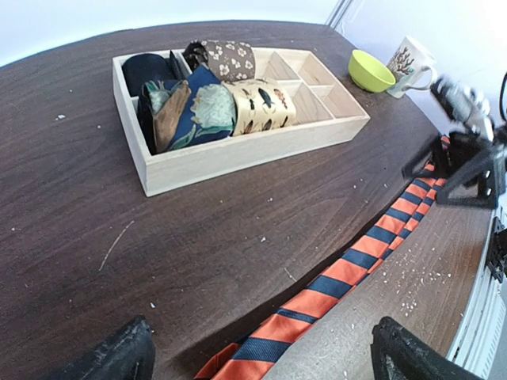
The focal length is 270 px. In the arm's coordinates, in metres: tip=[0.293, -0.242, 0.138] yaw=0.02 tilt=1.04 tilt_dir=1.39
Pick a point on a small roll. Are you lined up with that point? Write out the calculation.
Small roll: pixel (264, 106)
Spot straight below the gripper: (211, 343)
Gap right in the picture ~ 0.016 m
Gap up in the picture ~ 0.197 m
Picture right, in the arm's axes = (cos(yaw), sin(yaw)) = (cos(0.02), sin(0.02)) = (1.000, 0.020)
Picture up, in the arm's axes = (-sin(yaw), cos(yaw)) = (-0.020, 1.000)
Move = gap right * picture right + gap up * picture up = 0.016 * (1.000, 0.020) + 0.197 * (-0.020, 1.000) = (0.012, 0.197) m
New position = tip + move = (0.293, -0.242) + (0.012, 0.197) = (0.305, -0.045) m
Distance to move = sqrt(0.012**2 + 0.197**2) = 0.197 m
Lined up (within 0.02 m)? 0.197 >= 0.02, so no
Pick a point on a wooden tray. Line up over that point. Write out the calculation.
Wooden tray: pixel (331, 118)
Spot straight below the gripper: (211, 343)
Gap right in the picture ~ 0.114 m
Gap up in the picture ~ 0.251 m
Picture right, in the arm's axes = (cos(yaw), sin(yaw)) = (cos(0.02), sin(0.02)) = (1.000, 0.020)
Picture up, in the arm's axes = (-sin(yaw), cos(yaw)) = (-0.020, 1.000)
Move = gap right * picture right + gap up * picture up = 0.114 * (1.000, 0.020) + 0.251 * (-0.020, 1.000) = (0.109, 0.253) m
New position = tip + move = (0.293, -0.242) + (0.109, 0.253) = (0.402, 0.011) m
Distance to move = sqrt(0.109**2 + 0.253**2) = 0.275 m
Lined up already (within 0.02 m)? 0.275 >= 0.02, so no
